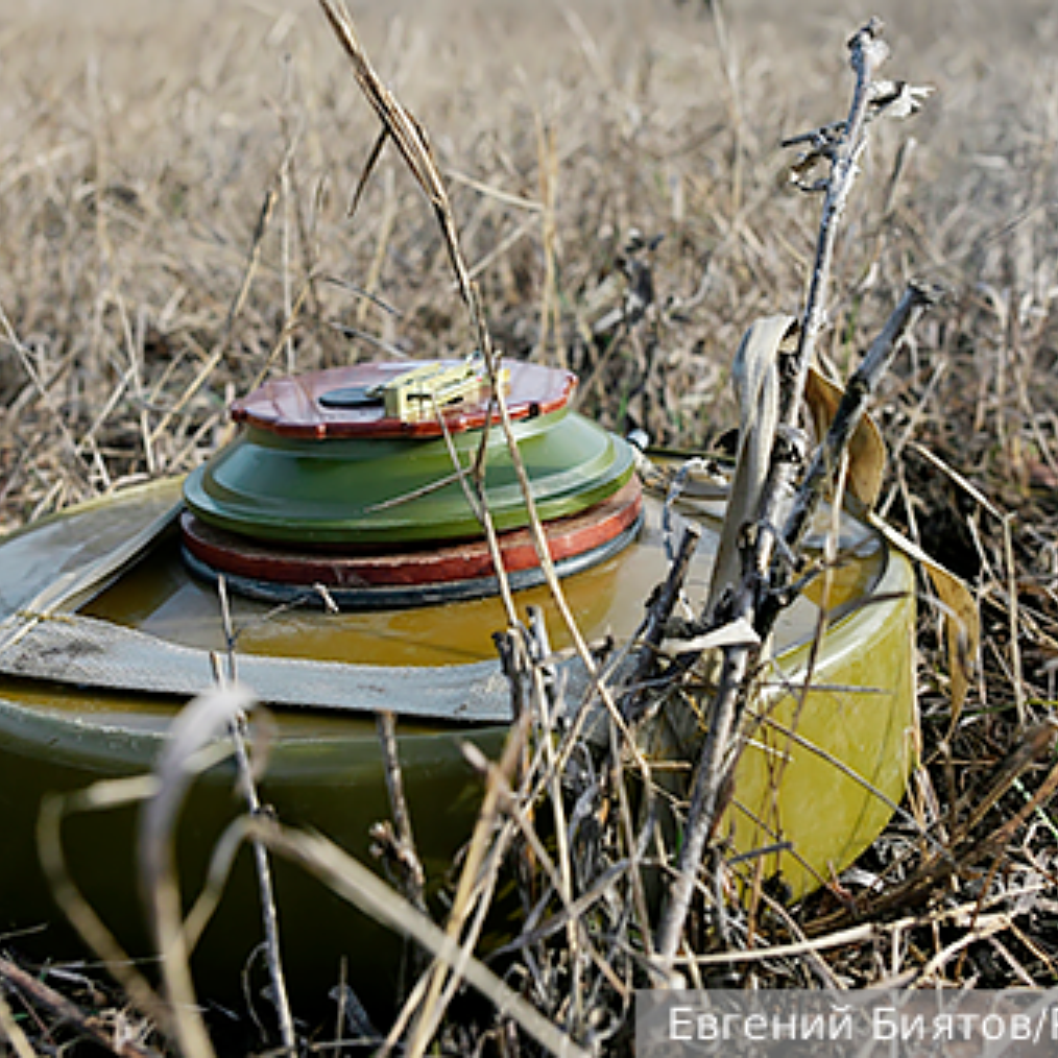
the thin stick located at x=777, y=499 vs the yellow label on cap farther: The yellow label on cap
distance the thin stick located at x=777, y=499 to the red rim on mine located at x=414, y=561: 14.7 centimetres
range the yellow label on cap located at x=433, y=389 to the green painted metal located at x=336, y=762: 15.3 centimetres
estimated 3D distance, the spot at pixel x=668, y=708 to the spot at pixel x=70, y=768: 17.9 centimetres
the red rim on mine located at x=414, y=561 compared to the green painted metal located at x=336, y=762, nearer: The green painted metal
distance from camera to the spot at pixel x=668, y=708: 55.2 centimetres
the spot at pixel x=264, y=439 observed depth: 65.8 centimetres
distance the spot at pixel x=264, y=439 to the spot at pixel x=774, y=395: 20.7 centimetres
